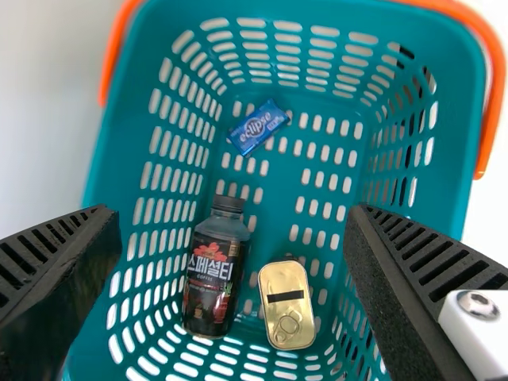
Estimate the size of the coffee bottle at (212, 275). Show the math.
Real size ≈ 16.1 cm
Endpoints: (200, 336), (229, 197)
Size in pixels = sqrt((229 - 200)^2 + (336 - 197)^2) = 142 px
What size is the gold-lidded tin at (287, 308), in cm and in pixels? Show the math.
Real size ≈ 10.1 cm
Endpoints: (279, 261), (294, 349)
Size in pixels = sqrt((294 - 279)^2 + (349 - 261)^2) = 89 px
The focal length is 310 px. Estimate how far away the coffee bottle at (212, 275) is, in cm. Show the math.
Distance from the camera = focal length * real size / size in pixels = 310 * 16.1 / 142 = 35.1 cm
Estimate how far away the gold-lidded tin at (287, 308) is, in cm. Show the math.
Distance from the camera = focal length * real size / size in pixels = 310 * 10.1 / 89 = 35.2 cm
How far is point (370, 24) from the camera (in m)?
0.250
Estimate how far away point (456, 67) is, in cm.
21.8
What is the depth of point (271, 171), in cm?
41.2
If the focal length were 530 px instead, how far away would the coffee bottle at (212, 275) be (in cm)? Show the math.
Distance from the camera = focal length * real size / size in pixels = 530 * 16.1 / 142 = 60.1 cm
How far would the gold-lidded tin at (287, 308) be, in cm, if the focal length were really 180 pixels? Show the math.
Distance from the camera = focal length * real size / size in pixels = 180 * 10.1 / 89 = 20.4 cm
